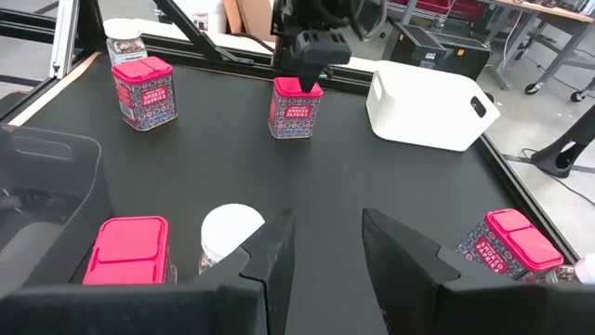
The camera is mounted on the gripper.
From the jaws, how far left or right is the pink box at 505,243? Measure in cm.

right: 19.0

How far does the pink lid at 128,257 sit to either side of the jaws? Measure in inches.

left: 5.0

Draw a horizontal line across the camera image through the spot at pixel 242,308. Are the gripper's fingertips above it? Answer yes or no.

yes

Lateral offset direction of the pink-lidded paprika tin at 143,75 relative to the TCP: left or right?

left

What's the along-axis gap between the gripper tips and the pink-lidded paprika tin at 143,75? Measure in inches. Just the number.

11.8

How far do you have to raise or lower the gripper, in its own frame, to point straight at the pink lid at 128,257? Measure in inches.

down: 2.9

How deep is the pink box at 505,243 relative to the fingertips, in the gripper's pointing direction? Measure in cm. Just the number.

15.0

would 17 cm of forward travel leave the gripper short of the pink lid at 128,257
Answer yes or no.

no

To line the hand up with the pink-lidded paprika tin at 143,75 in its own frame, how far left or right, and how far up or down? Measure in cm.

left: 20.6, up: 3.2

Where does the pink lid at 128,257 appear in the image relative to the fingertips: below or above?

below

